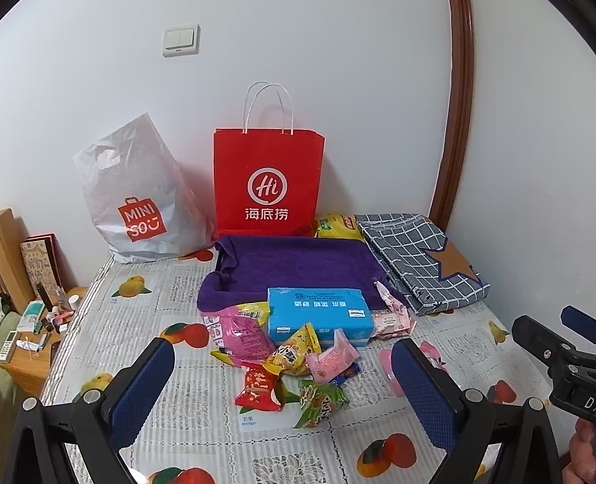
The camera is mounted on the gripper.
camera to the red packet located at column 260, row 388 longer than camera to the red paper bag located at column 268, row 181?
No.

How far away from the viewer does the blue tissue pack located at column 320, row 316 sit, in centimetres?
Around 35.9 centimetres.

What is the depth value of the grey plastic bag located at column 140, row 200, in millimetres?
It's about 445 millimetres away.

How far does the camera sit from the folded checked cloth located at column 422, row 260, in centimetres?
I'd estimate 60.4 centimetres.

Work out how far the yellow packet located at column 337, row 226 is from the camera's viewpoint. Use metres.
I'd estimate 0.670 metres.

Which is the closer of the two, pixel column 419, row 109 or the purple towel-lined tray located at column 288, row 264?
Should be the purple towel-lined tray located at column 288, row 264.

